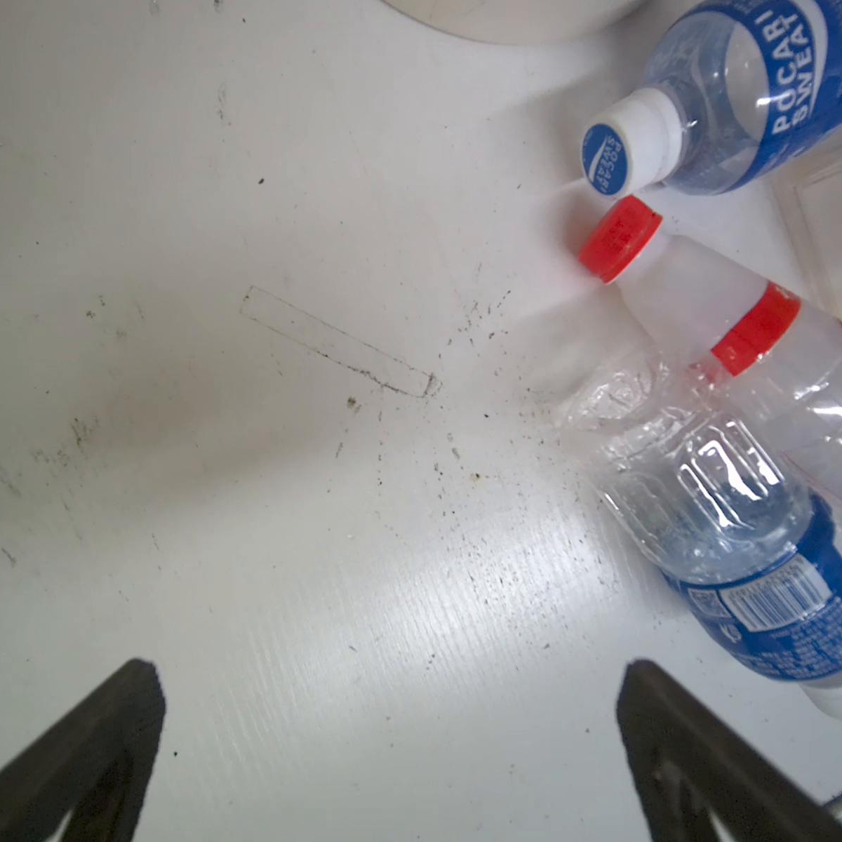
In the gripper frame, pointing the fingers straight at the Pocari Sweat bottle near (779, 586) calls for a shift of 133 mm right and 33 mm down.
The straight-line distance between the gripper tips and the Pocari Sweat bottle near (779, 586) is 149 mm.
